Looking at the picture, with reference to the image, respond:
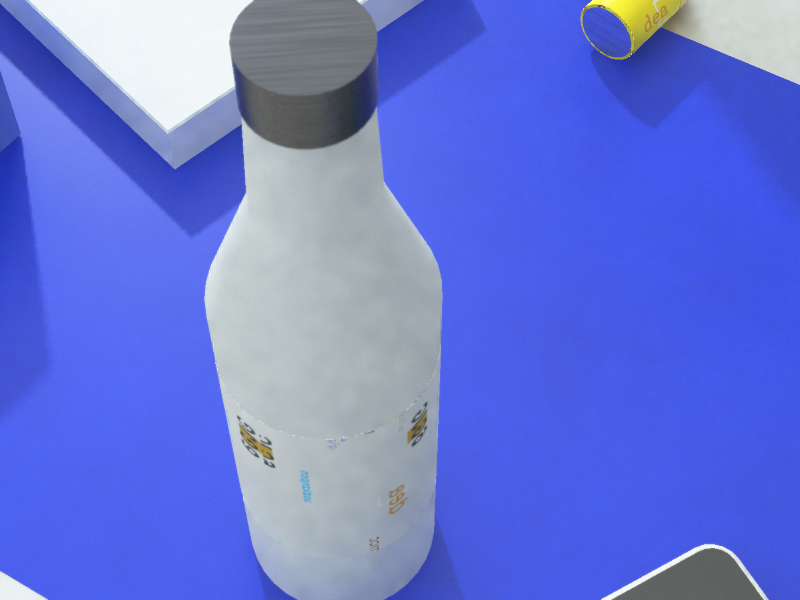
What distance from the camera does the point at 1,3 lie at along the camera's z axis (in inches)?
24.91

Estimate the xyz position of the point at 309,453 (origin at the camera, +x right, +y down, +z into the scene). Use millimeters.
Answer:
(-23, 40, 404)

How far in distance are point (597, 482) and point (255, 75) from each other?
25.0 centimetres

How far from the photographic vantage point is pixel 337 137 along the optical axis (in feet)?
1.05

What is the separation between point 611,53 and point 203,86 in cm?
16.1

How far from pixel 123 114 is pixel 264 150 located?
0.28 m

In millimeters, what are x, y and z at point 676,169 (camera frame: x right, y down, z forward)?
(104, -49, 588)

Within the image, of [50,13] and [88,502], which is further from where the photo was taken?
[50,13]

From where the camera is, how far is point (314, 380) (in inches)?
14.76

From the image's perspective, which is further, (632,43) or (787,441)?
(632,43)

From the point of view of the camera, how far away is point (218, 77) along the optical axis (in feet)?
1.92

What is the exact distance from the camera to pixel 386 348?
0.38 meters

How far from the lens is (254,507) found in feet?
1.50

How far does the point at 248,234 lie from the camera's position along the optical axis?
0.36 m

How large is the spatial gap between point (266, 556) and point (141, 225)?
15.0cm

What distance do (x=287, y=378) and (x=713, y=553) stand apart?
7.24 inches

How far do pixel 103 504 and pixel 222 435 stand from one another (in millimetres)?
45

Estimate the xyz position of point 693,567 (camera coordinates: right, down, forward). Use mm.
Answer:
(92, 84, 492)

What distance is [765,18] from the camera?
0.63m

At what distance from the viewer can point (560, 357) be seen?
1.783ft

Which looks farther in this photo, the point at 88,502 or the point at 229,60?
the point at 229,60
